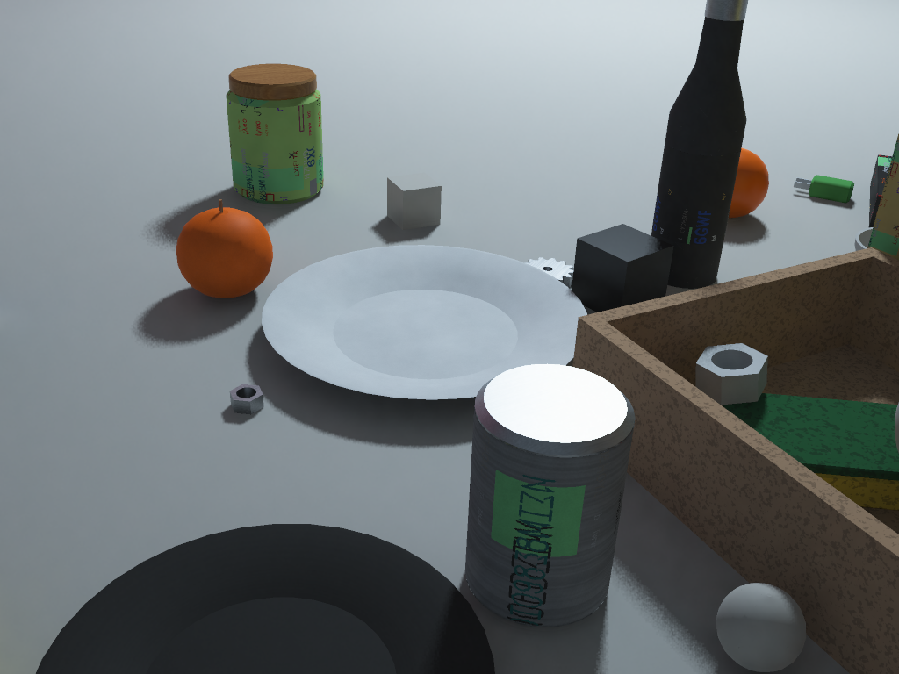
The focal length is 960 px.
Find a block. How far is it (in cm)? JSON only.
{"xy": [620, 268], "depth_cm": 72.4}
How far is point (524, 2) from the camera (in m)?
1.923
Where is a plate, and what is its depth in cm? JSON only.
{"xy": [420, 319], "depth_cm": 72.9}
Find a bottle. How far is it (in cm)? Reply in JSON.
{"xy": [703, 151], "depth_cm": 74.4}
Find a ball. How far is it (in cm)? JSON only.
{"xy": [761, 627], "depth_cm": 42.6}
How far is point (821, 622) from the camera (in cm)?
45.8
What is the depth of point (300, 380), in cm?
65.5
